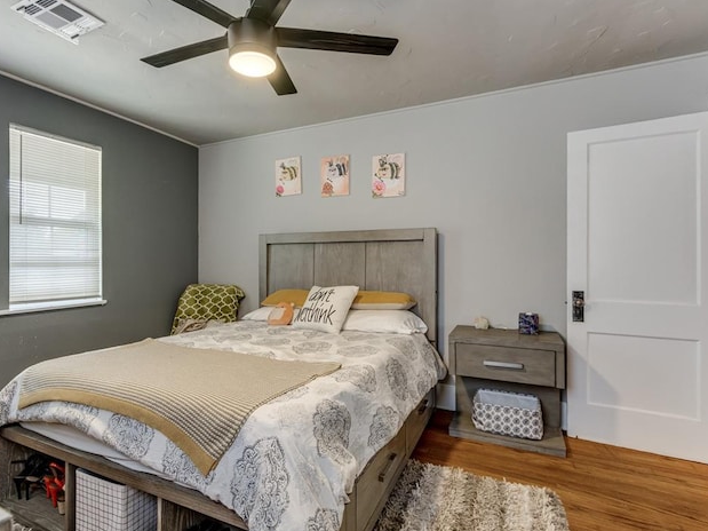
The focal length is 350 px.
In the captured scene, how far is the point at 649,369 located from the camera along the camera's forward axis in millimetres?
2148

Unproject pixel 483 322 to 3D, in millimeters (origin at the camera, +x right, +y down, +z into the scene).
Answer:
(960, 421, 2625)

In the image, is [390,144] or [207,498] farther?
[390,144]

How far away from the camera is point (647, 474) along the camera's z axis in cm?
192

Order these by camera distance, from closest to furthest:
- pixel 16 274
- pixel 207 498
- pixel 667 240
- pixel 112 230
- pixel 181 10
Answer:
pixel 207 498 < pixel 181 10 < pixel 667 240 < pixel 16 274 < pixel 112 230

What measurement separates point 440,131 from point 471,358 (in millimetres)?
1787

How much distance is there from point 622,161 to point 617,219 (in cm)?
36

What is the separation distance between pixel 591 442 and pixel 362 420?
1.80 metres

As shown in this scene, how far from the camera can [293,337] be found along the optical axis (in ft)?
7.73

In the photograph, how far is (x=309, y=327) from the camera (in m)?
2.59

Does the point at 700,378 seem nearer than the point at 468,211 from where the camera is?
Yes

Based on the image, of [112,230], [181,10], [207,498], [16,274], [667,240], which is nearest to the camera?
[207,498]

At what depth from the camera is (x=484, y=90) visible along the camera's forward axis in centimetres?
266

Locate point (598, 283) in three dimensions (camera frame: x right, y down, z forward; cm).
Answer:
(158, 11, 228)

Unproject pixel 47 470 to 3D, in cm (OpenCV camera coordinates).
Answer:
(-149, 100, 174)

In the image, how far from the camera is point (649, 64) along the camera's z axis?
2.28 m

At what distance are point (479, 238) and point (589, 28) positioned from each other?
4.61 ft

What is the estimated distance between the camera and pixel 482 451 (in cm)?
220

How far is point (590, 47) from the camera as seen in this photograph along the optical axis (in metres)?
2.09

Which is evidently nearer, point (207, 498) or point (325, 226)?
point (207, 498)

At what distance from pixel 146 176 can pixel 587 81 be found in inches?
147

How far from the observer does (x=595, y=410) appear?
7.48 feet

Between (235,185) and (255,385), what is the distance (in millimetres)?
2855
